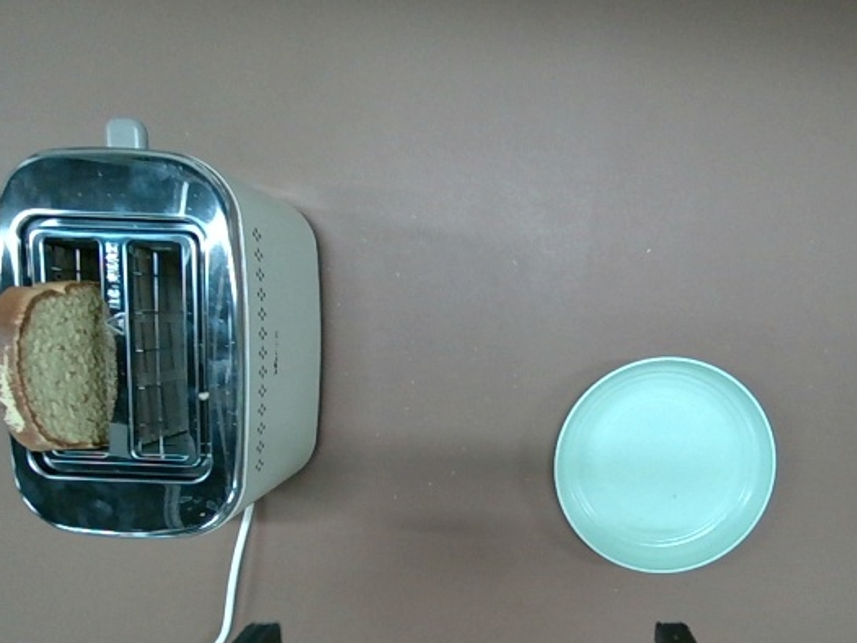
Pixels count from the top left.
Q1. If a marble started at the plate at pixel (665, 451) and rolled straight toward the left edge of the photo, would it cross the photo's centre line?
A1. Yes

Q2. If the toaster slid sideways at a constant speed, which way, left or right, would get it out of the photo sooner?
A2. Left

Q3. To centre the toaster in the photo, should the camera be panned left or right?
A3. Left

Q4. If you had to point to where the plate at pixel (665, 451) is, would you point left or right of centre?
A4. Right

